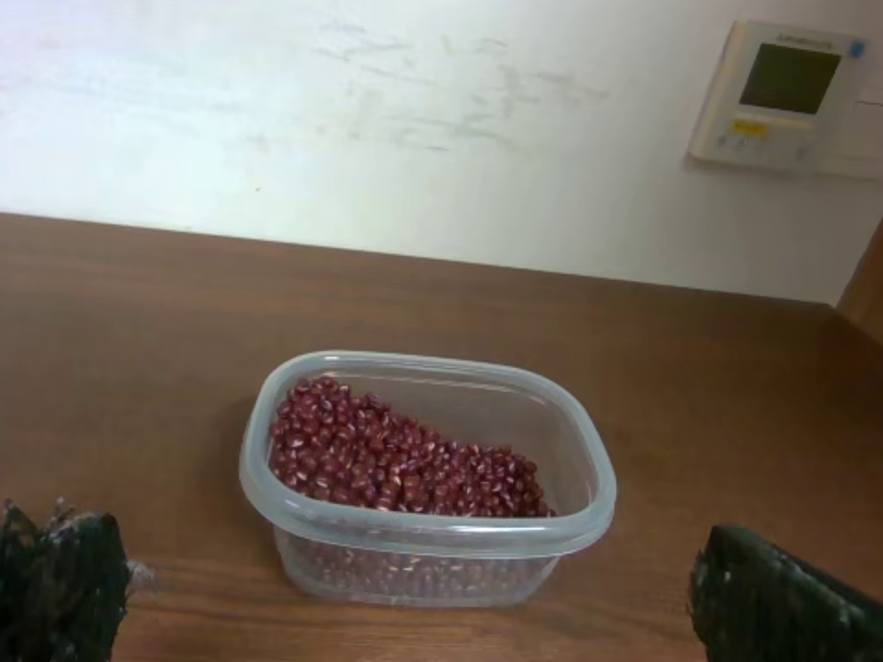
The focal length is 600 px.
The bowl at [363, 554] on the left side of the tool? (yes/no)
Yes
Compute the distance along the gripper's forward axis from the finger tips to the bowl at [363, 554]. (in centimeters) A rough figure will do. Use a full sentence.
The bowl at [363, 554] lies ahead of the gripper tips, along the gripper axis, by 11 cm.
